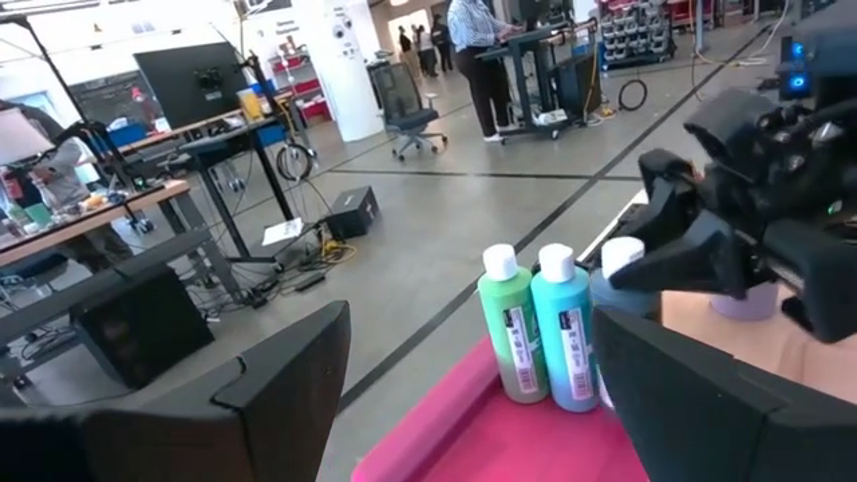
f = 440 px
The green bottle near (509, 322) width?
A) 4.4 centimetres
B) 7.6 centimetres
A
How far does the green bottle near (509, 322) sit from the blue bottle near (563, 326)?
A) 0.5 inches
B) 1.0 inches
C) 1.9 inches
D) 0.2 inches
C
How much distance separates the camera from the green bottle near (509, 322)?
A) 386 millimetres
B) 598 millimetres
A
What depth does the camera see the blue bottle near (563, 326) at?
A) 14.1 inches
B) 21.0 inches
A
